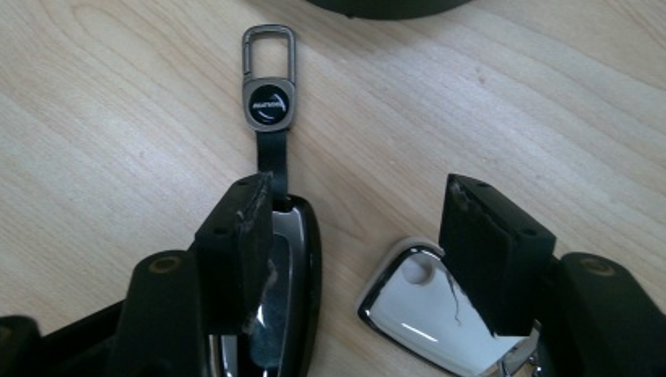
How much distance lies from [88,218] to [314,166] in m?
0.098

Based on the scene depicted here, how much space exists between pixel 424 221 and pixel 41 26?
0.581 ft

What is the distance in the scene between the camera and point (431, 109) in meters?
0.144

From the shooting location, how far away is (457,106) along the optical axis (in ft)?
0.474

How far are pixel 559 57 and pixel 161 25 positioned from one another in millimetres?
163

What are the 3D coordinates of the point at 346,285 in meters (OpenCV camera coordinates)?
(0.006, 0.040, 0.147)

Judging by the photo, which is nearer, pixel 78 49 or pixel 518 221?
pixel 518 221

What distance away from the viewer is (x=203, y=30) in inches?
5.63

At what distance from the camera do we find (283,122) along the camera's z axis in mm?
136

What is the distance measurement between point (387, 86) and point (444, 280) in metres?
0.080

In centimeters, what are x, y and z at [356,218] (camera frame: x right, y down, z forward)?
(1.0, 1.2, 14.6)

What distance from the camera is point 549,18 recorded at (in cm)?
14.3

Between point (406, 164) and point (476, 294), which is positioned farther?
point (406, 164)

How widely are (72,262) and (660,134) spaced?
0.822 ft

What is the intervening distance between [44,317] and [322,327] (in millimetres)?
118

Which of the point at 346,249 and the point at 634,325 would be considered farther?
the point at 346,249

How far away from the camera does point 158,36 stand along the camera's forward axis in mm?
143

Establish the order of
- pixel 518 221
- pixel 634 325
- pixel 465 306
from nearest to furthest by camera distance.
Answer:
pixel 634 325 → pixel 518 221 → pixel 465 306

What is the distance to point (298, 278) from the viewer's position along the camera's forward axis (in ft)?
0.407

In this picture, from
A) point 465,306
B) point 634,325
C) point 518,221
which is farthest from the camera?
point 465,306

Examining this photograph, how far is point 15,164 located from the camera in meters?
0.146

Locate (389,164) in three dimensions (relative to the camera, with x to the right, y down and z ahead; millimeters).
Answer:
(23, -10, 145)

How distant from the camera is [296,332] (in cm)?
13.3
